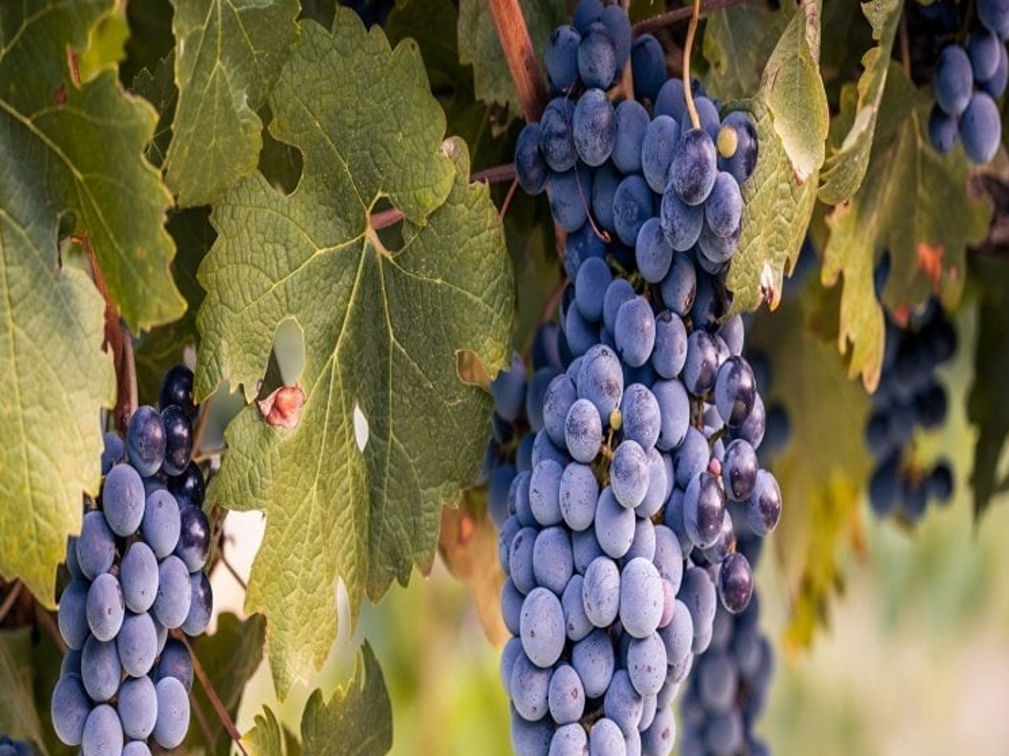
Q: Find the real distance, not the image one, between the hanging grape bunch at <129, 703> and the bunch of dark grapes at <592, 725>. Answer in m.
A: 0.103 m
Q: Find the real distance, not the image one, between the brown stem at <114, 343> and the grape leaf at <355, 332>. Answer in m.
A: 0.056 m
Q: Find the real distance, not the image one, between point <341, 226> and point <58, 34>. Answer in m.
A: 0.086 m
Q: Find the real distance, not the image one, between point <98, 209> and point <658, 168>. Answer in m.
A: 0.123 m
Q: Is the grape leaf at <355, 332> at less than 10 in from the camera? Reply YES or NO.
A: NO
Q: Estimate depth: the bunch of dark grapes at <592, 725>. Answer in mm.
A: 564 mm
